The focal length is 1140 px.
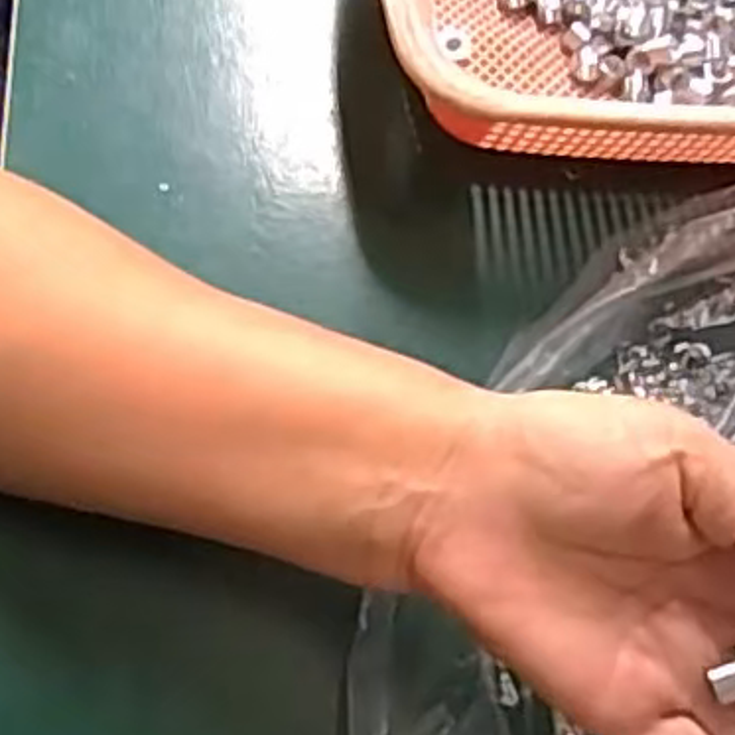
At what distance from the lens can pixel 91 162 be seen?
435 mm

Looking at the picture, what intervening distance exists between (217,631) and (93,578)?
0.152 ft

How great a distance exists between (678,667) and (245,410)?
0.141 metres

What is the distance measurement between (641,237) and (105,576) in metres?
0.233

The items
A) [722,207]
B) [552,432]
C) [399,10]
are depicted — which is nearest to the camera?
[552,432]

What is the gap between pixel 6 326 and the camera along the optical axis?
33.8cm

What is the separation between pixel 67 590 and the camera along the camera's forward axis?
403 millimetres

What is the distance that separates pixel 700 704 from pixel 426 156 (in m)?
0.228

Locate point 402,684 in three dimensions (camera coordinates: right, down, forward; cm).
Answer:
(1.2, 9.9, 38.4)

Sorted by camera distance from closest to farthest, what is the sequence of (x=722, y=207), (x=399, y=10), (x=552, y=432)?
(x=552, y=432), (x=399, y=10), (x=722, y=207)

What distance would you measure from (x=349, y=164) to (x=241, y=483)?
22.1 cm

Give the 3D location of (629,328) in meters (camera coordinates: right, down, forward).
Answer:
(0.100, -0.016, 0.434)

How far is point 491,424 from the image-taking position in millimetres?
328

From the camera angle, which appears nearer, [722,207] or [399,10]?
[399,10]

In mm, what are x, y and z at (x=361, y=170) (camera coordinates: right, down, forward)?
(-3, -90, 512)

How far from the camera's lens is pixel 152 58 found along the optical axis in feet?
1.477

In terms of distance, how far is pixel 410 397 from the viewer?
1.099 ft

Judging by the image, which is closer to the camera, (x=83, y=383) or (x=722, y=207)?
(x=83, y=383)

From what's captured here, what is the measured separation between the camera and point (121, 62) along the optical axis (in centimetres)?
44.6

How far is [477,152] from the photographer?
0.445m

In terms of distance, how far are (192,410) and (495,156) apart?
0.179 meters

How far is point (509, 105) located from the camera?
376mm
